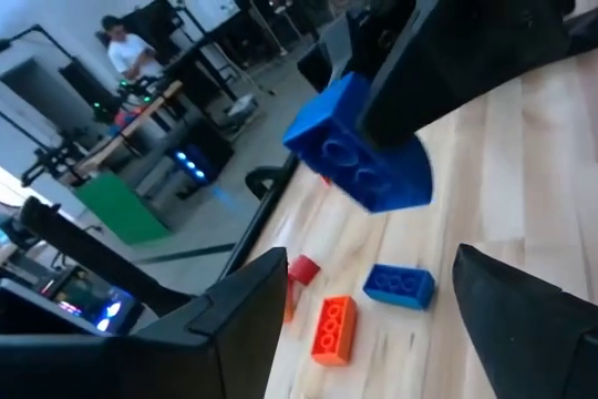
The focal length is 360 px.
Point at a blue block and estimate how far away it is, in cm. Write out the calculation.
Location: (400, 286)
Opposite edges: (368, 279), (433, 292)
Span in pixels = √((433 − 368)² + (292 − 279)²) = 66 px
Real span ≈ 6.7 cm
Distance from the camera = focal length × real span ÷ span in pixels = 360 × 6.7 ÷ 66 = 36.5 cm
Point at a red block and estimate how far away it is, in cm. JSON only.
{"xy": [303, 269], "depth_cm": 45.3}
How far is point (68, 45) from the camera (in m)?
3.927
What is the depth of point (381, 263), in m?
0.410
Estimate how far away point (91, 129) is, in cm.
355.6
